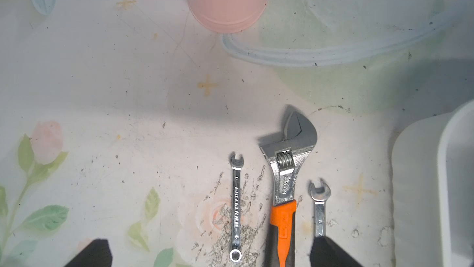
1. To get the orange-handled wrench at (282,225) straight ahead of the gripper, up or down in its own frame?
down
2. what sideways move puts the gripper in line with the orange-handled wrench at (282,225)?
right: 0.070 m
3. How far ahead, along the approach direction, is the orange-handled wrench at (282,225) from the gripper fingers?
0.082 m
